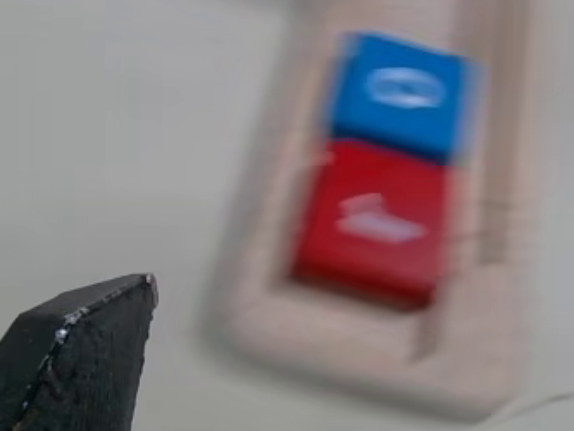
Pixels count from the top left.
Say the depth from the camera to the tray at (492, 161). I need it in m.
0.155 m

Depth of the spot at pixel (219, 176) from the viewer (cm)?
14.2 cm

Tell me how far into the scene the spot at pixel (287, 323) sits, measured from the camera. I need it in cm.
12.6 cm

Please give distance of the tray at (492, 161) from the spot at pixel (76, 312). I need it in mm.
107 mm

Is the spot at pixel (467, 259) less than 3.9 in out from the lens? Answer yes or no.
No

